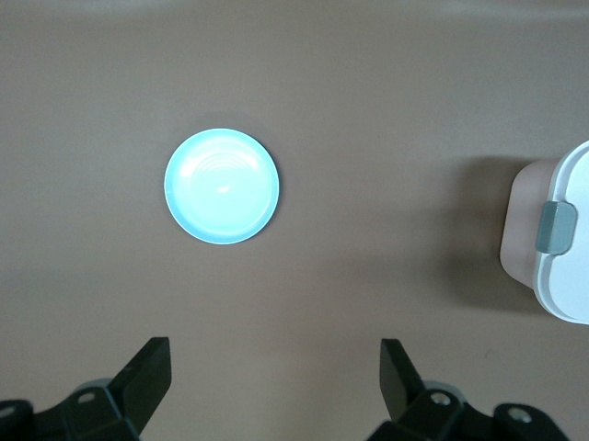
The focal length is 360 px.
- What's the offset between my fingertips and the box at pixel (561, 249), per axis of my own frame?
- 13.2 in to the right, 0.3 in up, 10.8 in forward.
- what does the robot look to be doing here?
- Its open gripper is over a surface with a round blue item and a white container, but the exact task isn't clear.
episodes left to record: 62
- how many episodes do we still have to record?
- There are 62 episodes left to record.
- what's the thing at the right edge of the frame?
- white container with a grey latch
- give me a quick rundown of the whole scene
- A round, light blue lid or dish sits on a plain grey-beige surface, left of centre. A white container with a grey clip is partly cut off at the right edge. Two black gripper fingers come in from the bottom.
